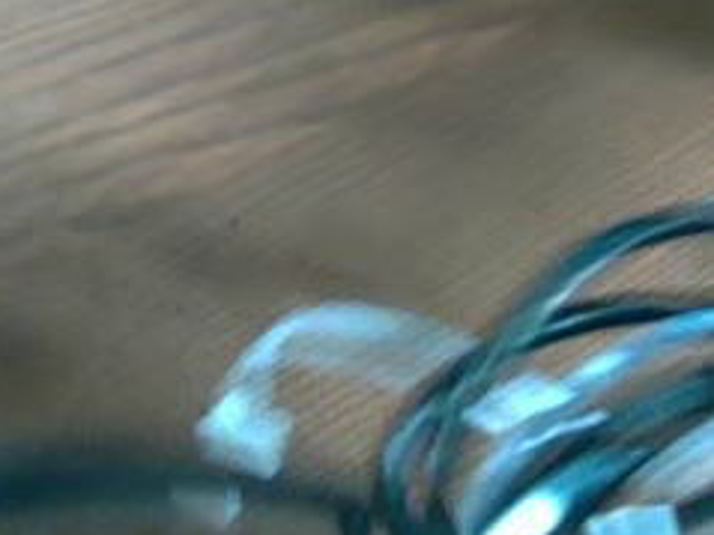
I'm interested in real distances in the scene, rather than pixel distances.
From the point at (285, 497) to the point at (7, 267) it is 12.0 cm.
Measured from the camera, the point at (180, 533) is 29.8 cm away.
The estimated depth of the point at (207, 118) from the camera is 37.2 cm.
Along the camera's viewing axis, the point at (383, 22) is 40.6 cm out.
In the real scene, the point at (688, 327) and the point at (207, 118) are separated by 19.5 cm, point to point.
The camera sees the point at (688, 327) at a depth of 35.6 cm.
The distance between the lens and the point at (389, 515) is 31.1 cm.
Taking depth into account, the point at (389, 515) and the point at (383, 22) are 20.3 cm apart.
